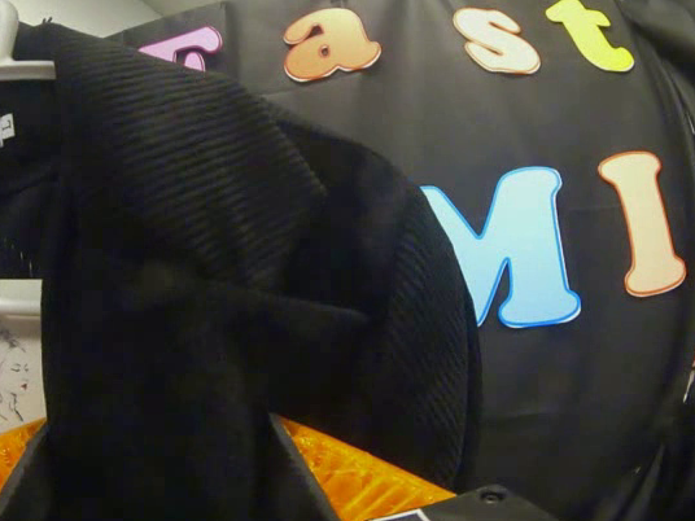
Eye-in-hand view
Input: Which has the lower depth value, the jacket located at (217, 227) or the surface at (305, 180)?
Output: The jacket located at (217, 227), it seems.
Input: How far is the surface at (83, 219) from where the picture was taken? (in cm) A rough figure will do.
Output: About 11 centimeters.
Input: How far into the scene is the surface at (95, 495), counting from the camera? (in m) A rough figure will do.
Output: Depth: 0.10 meters.
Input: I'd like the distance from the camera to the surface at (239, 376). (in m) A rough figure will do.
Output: About 0.13 meters from the camera.
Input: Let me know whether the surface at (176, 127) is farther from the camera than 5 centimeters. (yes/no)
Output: yes
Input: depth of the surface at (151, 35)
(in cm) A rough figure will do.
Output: Maybe 94 centimeters.
